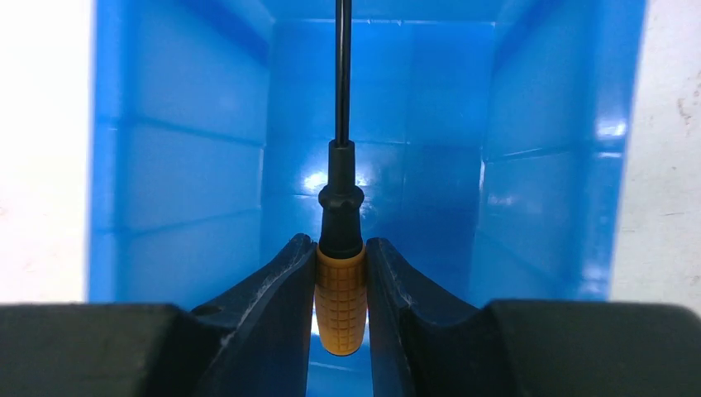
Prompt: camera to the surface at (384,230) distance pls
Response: 8.1 in

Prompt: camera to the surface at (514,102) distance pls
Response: 6.0 in

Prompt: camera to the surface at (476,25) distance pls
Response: 7.5 in

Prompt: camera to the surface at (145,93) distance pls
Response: 4.7 in

